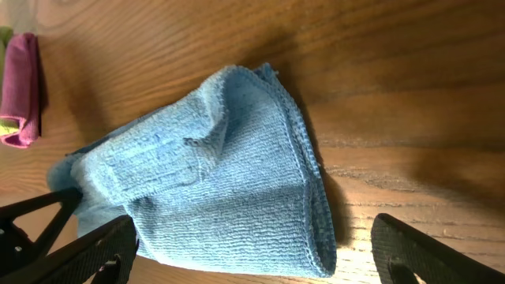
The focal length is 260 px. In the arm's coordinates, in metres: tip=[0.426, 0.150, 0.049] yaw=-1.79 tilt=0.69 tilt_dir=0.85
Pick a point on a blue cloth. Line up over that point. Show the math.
Blue cloth: at (206, 169)
Where the gripper would land: (303, 200)
Offset right in the picture: about -0.062 m
Offset up in the picture: about 0.009 m
Picture right, in the arm's axes = (cos(yaw), sin(yaw)) = (cos(-1.79), sin(-1.79)) = (-0.217, -0.976)
Picture up, in the arm's axes = (-sin(yaw), cos(yaw)) = (0.976, -0.217)
Move = offset right * picture right + offset up * picture up = -0.062 * (-0.217, -0.976) + 0.009 * (0.976, -0.217) = (0.022, 0.059) m
Goal = tip + move = (0.426, 0.150) + (0.022, 0.059) = (0.448, 0.209) m
Distance to move = sqrt(0.022^2 + 0.059^2) = 0.063 m
Lined up before moving (within 0.02 m)? 0.063 >= 0.02, so no
